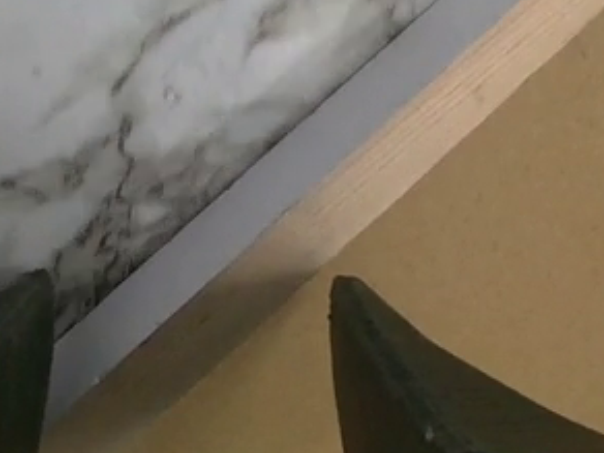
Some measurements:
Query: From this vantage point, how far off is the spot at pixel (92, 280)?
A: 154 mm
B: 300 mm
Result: A
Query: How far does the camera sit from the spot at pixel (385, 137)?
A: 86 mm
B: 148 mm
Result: B
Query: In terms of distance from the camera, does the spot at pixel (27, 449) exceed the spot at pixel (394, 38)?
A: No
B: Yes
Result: A
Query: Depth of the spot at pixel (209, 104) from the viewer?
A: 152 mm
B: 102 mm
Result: A
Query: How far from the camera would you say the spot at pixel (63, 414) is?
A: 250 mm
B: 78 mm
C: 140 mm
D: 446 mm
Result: C
